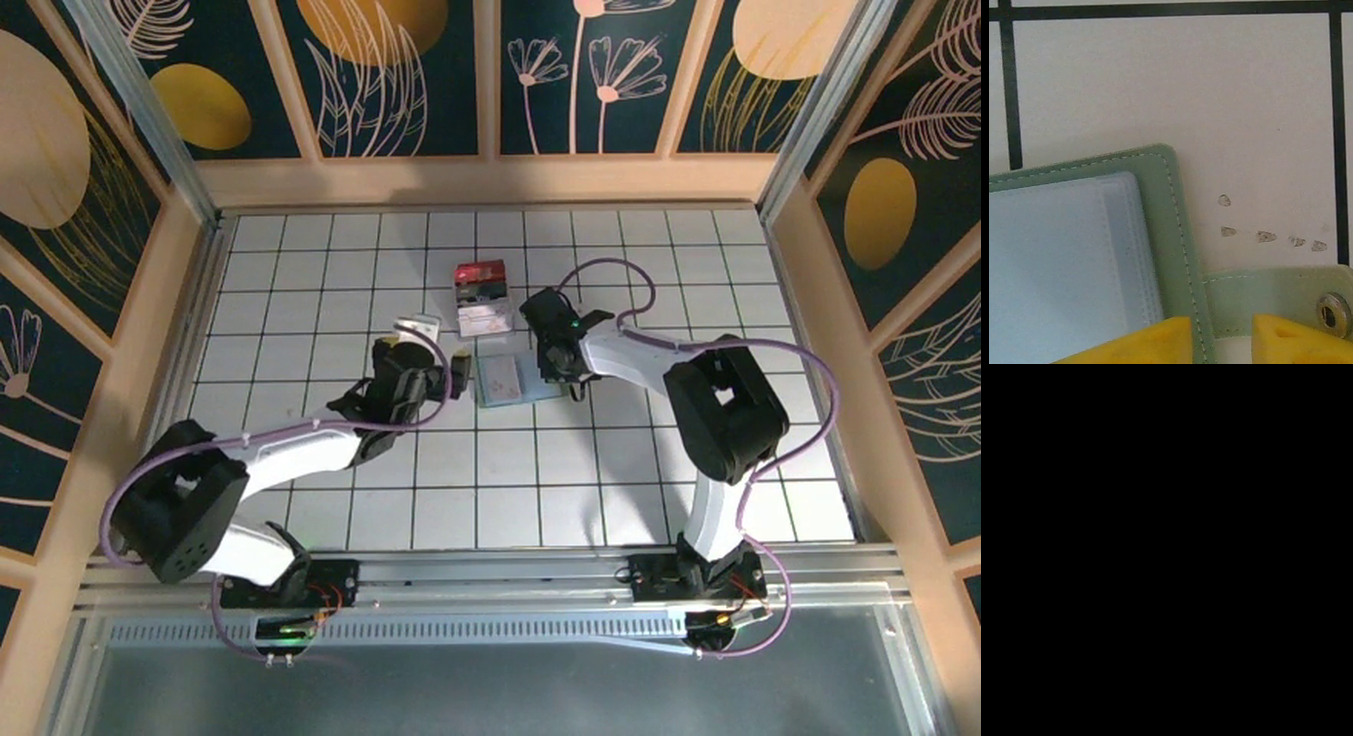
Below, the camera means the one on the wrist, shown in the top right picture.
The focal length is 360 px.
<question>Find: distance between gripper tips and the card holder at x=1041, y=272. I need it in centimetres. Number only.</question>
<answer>5.4</answer>
